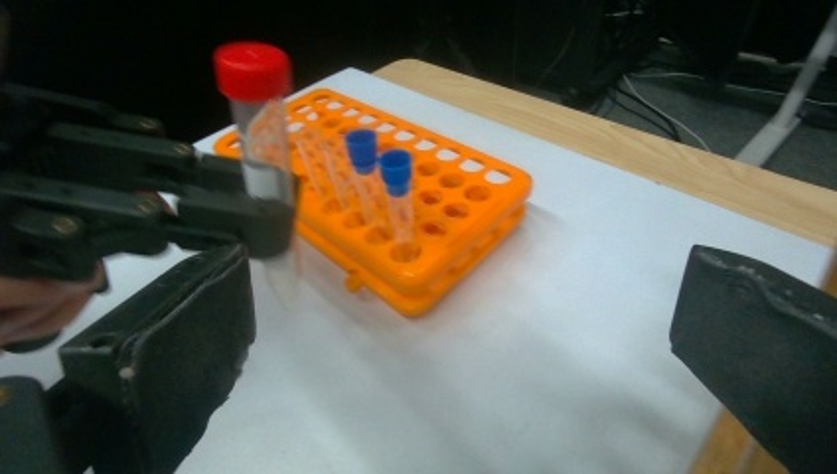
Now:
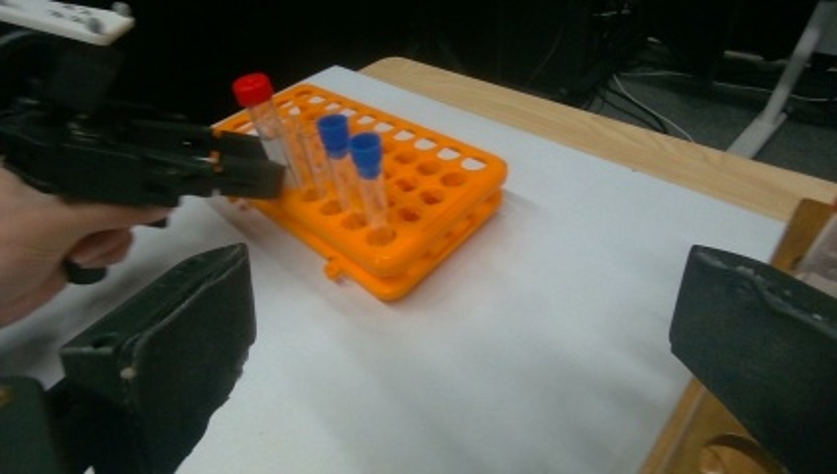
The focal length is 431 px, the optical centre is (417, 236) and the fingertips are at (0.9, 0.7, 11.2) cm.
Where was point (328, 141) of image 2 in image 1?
[357, 157]
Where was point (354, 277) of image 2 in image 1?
[377, 292]
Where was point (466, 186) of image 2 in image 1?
[492, 201]
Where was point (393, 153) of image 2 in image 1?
[415, 163]
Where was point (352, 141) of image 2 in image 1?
[382, 158]
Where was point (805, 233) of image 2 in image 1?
out of view
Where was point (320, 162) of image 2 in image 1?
[343, 172]
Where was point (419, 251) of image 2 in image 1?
[444, 268]
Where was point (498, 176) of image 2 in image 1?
[523, 191]
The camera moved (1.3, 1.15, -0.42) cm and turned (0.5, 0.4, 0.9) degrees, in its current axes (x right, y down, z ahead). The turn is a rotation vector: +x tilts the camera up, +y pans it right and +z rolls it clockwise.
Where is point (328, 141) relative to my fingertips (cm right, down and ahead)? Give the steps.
Same point in image 1: (357, 157)
Lens distortion: small
With the camera's turn undone = (357, 157) rotated by (-0.5, -0.4, -0.9) degrees = (353, 162)
Disparity in x = 353 - 328 = 25 px
Pixels from centre = 353 - 417 = -64 px
Depth = (focal length * move right - pixels from centre * move ahead) / disparity = (431 * 1.3 - (-64) * (-0.42)) / 25 = (560.3 - 26.88) / 25 = 533.42 / 25 = 21.3 cm
Right of the camera = (x - centre x) * depth / focal length = (328 - 417) * 21.3 / 431 = -4.4 cm
Down from the camera = (y - centre y) * depth / focal length = (141 - 236) * 21.3 / 431 = -4.7 cm
Offset = (right, down, depth) - fingertips = (-4.4, -4.7, 21.3) - (0.9, 0.7, 11.2) = (-5.3, -5.4, 10.1) cm
Between the fingers? no
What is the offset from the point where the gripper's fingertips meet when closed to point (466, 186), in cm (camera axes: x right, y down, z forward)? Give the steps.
Same point in image 1: (492, 201)
Lens distortion: small
With the camera's turn undone = (492, 201) rotated by (-0.5, -0.4, -0.9) degrees = (488, 204)
Disparity in x = 488 - 466 = 22 px
Pixels from centre = 488 - 417 = 71 px
Depth = (focal length * move right - pixels from centre * move ahead) / disparity = (431 * 1.3 - 71 * (-0.42)) / 22 = (560.3 - (-29.82)) / 22 = 590.12 / 22 = 26.8 cm
Right of the camera = (x - centre x) * depth / focal length = (466 - 417) * 26.8 / 431 = 3.0 cm
Down from the camera = (y - centre y) * depth / focal length = (186 - 236) * 26.8 / 431 = -3.1 cm
Offset = (right, down, depth) - fingertips = (3.0, -3.1, 26.8) - (0.9, 0.7, 11.2) = (2.1, -3.8, 15.6) cm
Between the fingers? no
